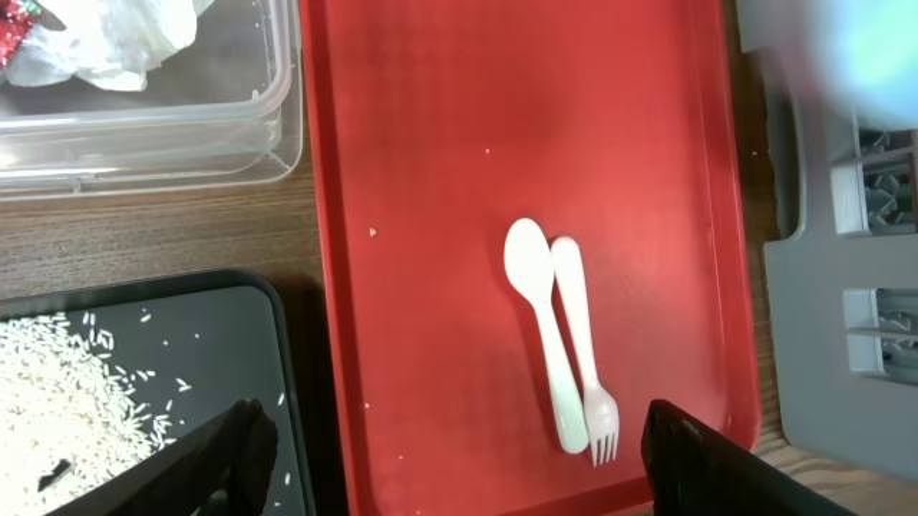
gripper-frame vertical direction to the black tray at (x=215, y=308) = down
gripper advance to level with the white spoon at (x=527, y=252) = 0.198m
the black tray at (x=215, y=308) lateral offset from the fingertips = left 0.134m
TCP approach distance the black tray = 0.146m
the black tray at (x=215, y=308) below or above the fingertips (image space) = above
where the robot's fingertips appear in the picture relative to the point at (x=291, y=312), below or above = below
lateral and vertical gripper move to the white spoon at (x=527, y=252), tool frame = right 0.043m and down 0.055m
